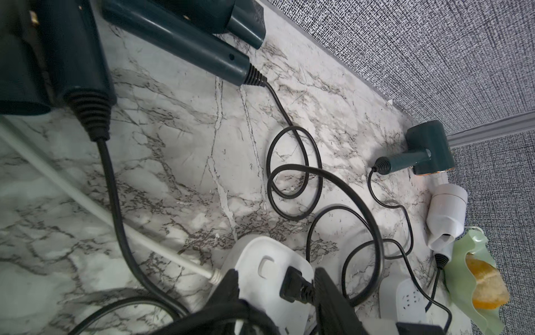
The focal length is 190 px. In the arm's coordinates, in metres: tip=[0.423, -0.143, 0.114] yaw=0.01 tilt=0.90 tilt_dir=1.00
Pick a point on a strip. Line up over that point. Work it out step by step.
Strip: pixel (258, 249)
Where the gripper would land: (233, 260)
Gap right in the picture ≈ 0.018 m
Gap up in the picture ≈ 0.006 m
Picture right, in the arm's axes = (cos(yaw), sin(yaw)) = (cos(0.01), sin(0.01)) = (1.000, 0.010)
Picture up, in the arm's axes = (-sin(yaw), cos(yaw)) = (-0.010, 1.000)
Move = gap right × picture right + gap up × picture up = 0.018 × (1.000, 0.010) + 0.006 × (-0.010, 1.000) = (0.018, 0.006) m
New position = tip + move = (0.423, -0.143) + (0.018, 0.006) = (0.441, -0.137) m
Length of the move = √(0.018² + 0.006²) = 0.019 m
Lined up before moving (within 0.02 m)? 0.019 < 0.02, so yes
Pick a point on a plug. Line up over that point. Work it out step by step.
Plug: pixel (296, 285)
Where the gripper would land: (233, 260)
Gap right in the picture ≈ 0.044 m
Gap up in the picture ≈ -0.018 m
Picture right, in the arm's axes = (cos(yaw), sin(yaw)) = (cos(0.01), sin(0.01)) = (1.000, 0.010)
Picture up, in the arm's axes = (-sin(yaw), cos(yaw)) = (-0.010, 1.000)
Move = gap right × picture right + gap up × picture up = 0.044 × (1.000, 0.010) + (-0.018) × (-0.010, 1.000) = (0.044, -0.018) m
New position = tip + move = (0.423, -0.143) + (0.044, -0.018) = (0.467, -0.161) m
Length of the move = √(0.044² + (-0.018)²) = 0.048 m
Lined up before moving (within 0.02 m)? 0.048 ≥ 0.02, so no
